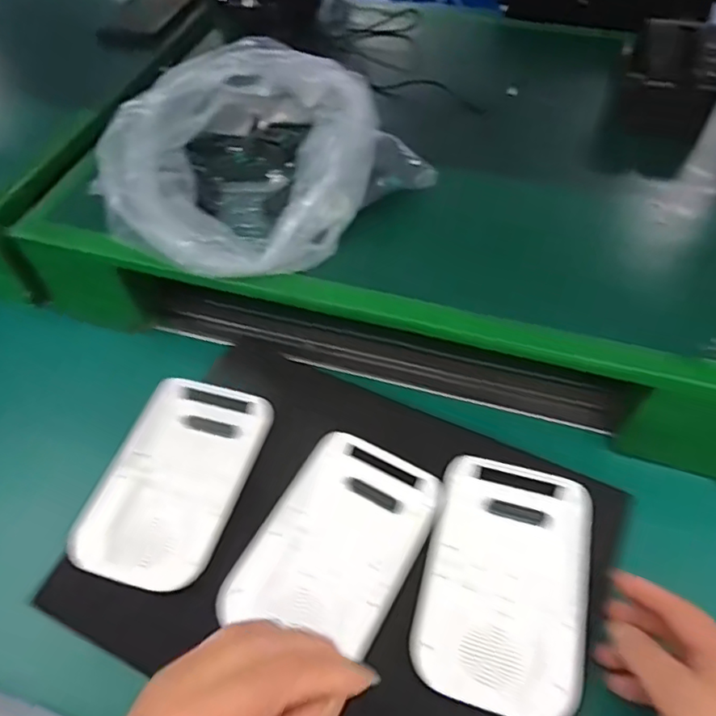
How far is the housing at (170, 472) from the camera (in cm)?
43.0
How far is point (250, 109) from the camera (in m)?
0.40
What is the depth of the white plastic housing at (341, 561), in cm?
39.9
